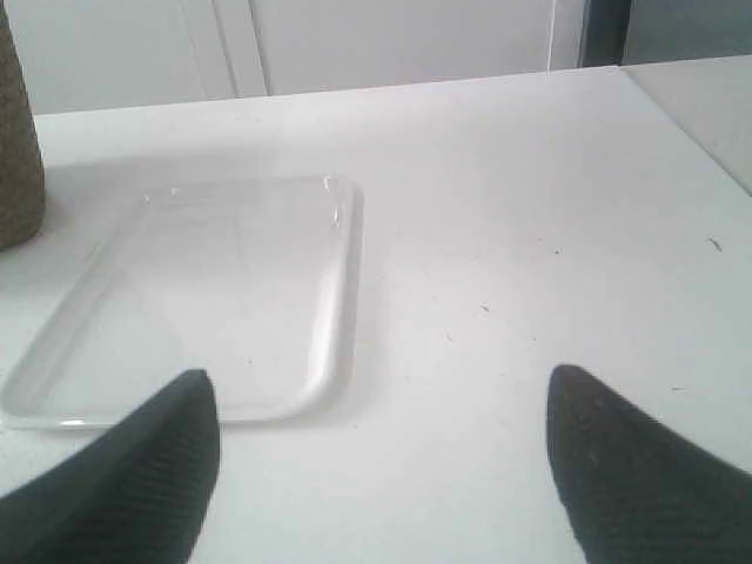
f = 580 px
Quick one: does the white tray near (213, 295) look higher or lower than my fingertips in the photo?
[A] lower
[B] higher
[B]
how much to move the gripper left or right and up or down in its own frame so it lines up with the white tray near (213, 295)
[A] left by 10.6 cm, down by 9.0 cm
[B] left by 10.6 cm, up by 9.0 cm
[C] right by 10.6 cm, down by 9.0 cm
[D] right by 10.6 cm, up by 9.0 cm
[A]
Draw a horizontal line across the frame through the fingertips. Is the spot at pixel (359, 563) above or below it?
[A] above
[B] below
[B]
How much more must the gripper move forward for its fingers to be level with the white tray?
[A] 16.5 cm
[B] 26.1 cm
[B]
